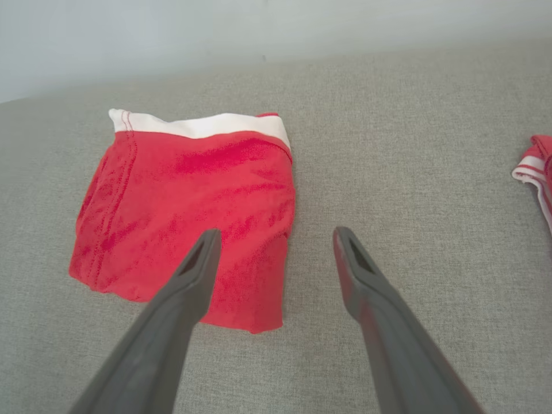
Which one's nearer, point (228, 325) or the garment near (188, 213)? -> Point (228, 325)
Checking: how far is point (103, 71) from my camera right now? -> 543 mm
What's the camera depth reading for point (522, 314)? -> 174 mm
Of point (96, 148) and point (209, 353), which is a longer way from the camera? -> Point (96, 148)
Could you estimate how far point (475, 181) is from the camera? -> 221 mm
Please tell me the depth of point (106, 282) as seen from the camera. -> 197 mm
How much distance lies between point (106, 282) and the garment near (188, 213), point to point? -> 75 mm
